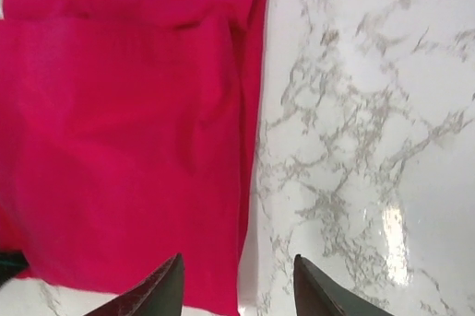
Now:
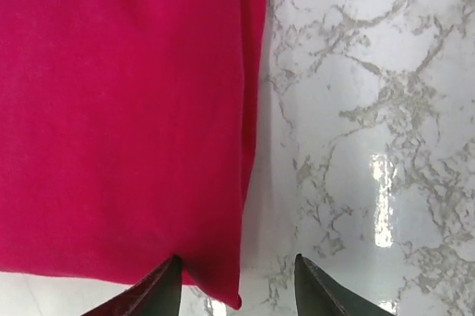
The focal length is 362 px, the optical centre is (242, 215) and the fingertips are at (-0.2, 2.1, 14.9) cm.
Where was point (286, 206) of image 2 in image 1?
[266, 264]
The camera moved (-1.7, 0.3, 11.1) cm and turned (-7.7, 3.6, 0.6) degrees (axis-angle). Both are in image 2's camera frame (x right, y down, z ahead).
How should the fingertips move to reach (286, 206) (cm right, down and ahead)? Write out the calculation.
In image 1: (266, 264)
Lens distortion: small
Corrected for the turn = (266, 264) rotated by (7.7, -3.6, -0.6) degrees = (243, 215)
Parallax in x = 243 − 286 = -43 px
Pixels from centre = 243 − 242 = 1 px
Depth = (focal length × move right − pixels from centre × move ahead) / parallax = (362 × (-1.7) − 1 × 11.1) / (-43) = (-615.4 − 11.1) / (-43) = -626.5 / (-43) = 14.6 cm
Right of the camera = (x − centre x) × depth / focal length = (286 − 242) × 14.6 / 362 = 1.8 cm
Down from the camera = (y − centre y) × depth / focal length = (206 − 215) × 14.6 / 362 = -0.4 cm
From the fingertips = (right, down, depth) − fingertips = (1.8, -0.4, 14.6) − (-0.2, 2.1, 14.9) = (2.0, -2.5, -0.3) cm
Between the fingers? no
